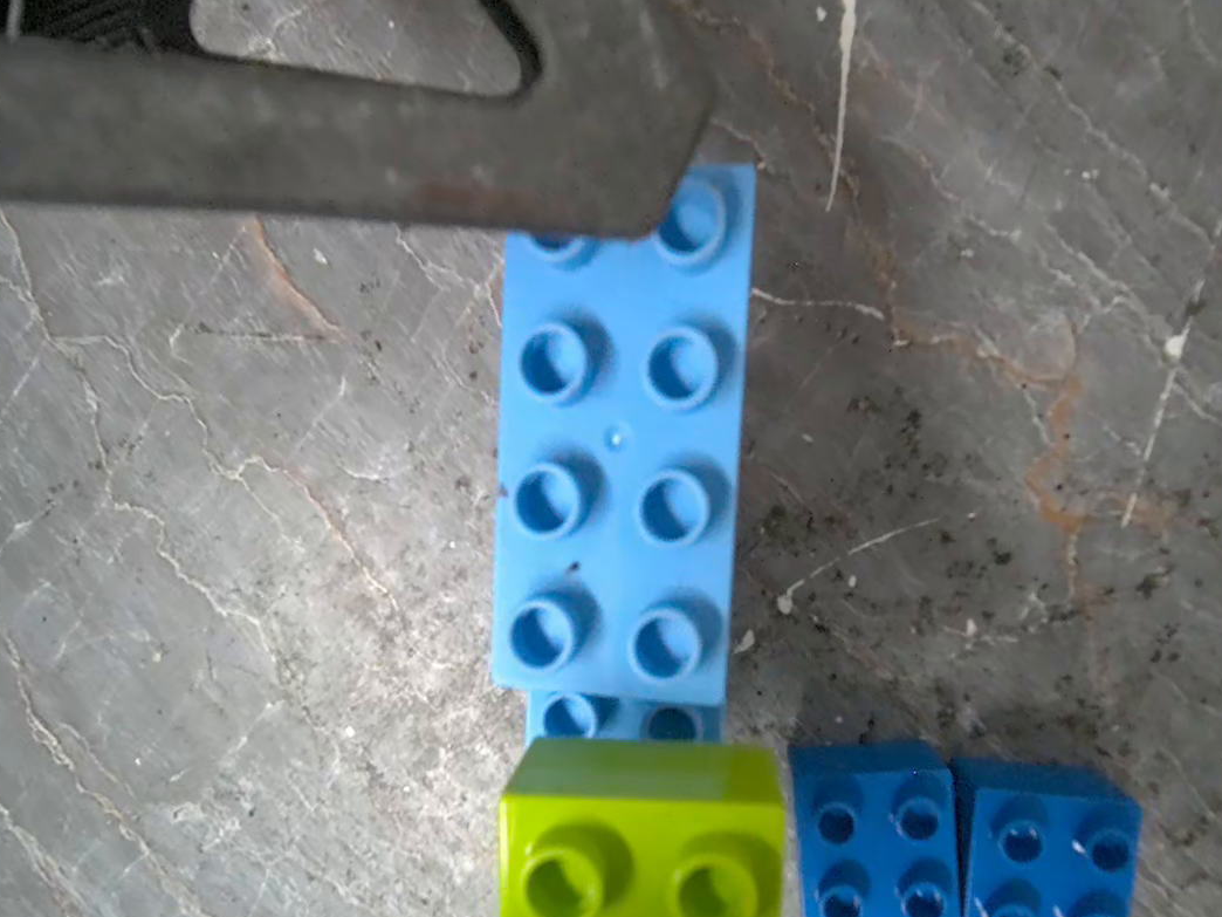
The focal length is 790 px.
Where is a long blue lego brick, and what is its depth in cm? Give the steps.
Pixel: (627, 319)
Endpoints: (499, 423), (739, 436)
Apparent size = √((739 - 499)² + (436 - 423)²) = 240 px
Real size ≈ 3.0 cm
Depth = focal length · real size / apparent size = 790 · 3.0 / 240 = 9.9 cm
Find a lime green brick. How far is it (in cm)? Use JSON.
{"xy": [643, 830], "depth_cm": 8.5}
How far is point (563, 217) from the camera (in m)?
0.072
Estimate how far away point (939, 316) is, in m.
0.168
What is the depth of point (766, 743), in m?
0.180
